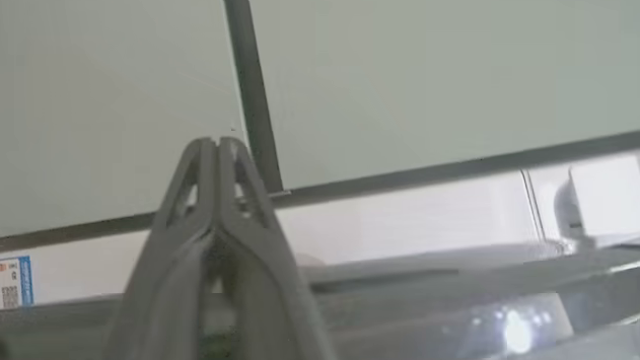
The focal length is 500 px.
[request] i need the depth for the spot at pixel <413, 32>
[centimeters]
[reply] I'd say 49.9 cm.
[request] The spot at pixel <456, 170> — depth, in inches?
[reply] 19.7 in from the camera.
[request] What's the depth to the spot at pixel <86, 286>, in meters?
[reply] Depth: 0.564 m.
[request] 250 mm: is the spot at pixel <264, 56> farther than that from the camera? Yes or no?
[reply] yes
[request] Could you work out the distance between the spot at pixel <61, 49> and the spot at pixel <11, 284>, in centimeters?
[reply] Best guess: 29.8 cm.
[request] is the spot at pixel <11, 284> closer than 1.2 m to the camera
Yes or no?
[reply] yes
